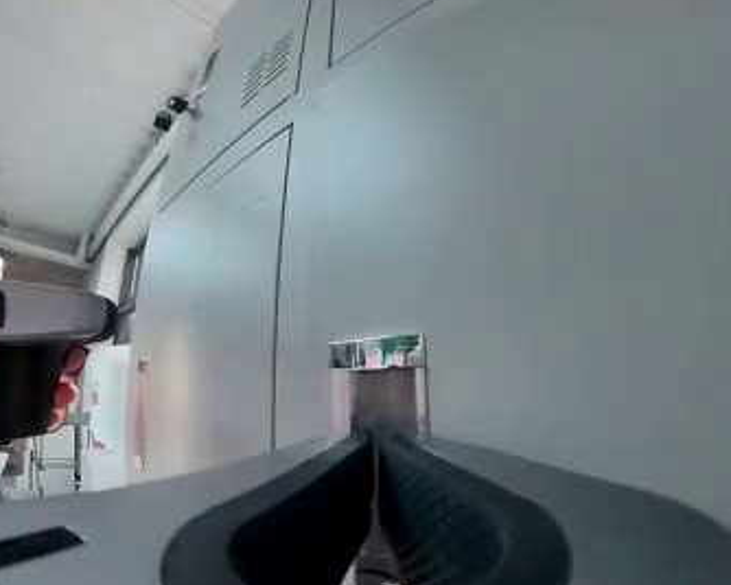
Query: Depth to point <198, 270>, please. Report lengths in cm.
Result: 24.5 cm or so.
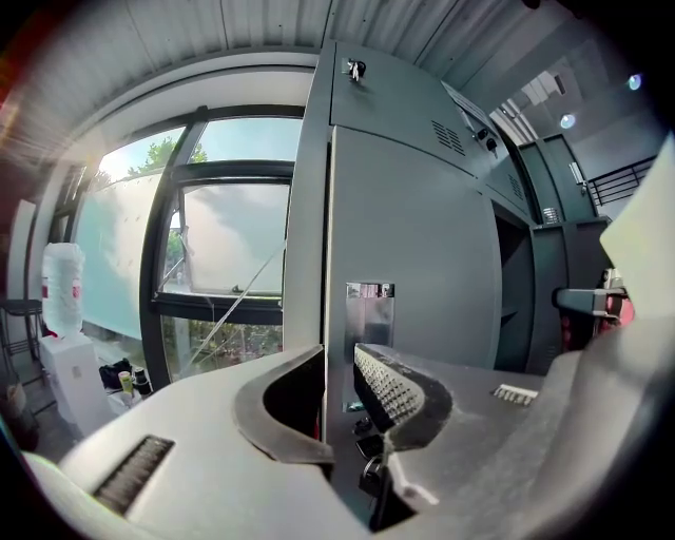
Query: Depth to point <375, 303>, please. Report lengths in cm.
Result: 13.4 cm or so.
